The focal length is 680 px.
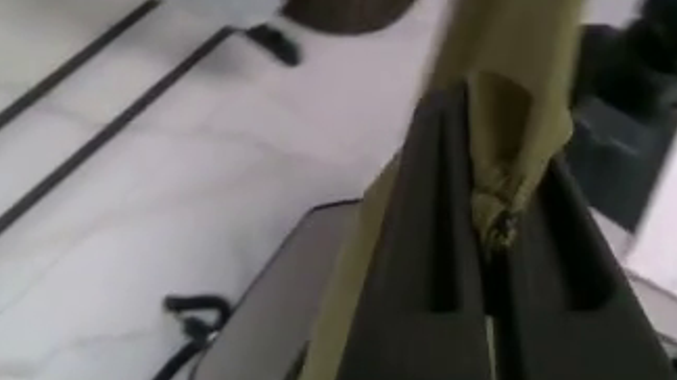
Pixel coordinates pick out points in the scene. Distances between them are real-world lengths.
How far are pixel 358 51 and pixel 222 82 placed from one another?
10.24 inches

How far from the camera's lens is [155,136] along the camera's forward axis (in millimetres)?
1171

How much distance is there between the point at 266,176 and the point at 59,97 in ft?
1.227

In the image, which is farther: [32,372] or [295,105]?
[295,105]

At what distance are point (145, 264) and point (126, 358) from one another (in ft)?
0.456

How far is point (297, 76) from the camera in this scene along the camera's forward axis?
124.5 centimetres

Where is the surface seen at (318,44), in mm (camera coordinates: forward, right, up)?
(1274, -36, 276)

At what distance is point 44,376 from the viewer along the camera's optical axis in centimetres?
101.5

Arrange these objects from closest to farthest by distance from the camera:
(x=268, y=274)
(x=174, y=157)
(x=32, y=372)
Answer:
(x=268, y=274) < (x=32, y=372) < (x=174, y=157)

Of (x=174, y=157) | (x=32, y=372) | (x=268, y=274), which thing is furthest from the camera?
(x=174, y=157)

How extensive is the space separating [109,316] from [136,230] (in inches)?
5.27

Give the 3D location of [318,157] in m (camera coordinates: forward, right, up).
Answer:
(1.186, -0.032, 0.058)

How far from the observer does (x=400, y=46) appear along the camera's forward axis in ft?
4.251

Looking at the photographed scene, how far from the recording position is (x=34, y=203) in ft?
3.624

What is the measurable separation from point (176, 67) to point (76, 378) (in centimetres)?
52.9

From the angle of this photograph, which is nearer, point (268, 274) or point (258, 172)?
point (268, 274)

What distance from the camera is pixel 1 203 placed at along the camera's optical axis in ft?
3.617

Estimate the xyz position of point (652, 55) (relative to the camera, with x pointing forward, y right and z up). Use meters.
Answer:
(0.593, 0.291, 0.124)

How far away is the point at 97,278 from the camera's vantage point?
1073 mm

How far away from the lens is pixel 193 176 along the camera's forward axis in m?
1.150

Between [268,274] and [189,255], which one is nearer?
[268,274]

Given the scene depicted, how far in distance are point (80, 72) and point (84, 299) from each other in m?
0.399

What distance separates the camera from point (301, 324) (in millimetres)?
816
